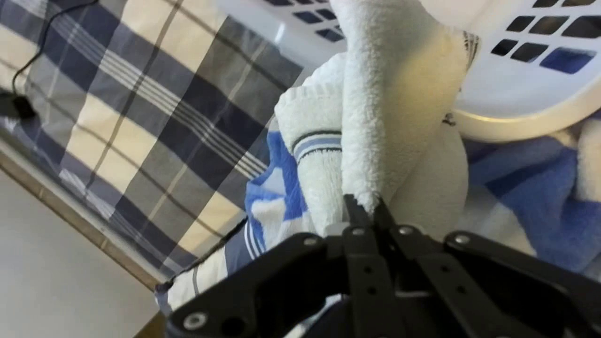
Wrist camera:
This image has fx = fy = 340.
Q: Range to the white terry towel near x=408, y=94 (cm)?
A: 16.9 cm.
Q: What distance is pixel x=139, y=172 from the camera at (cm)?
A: 69.7 cm.
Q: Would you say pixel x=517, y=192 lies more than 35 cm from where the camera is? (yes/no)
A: No.
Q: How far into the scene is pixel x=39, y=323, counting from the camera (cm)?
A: 111.5 cm.
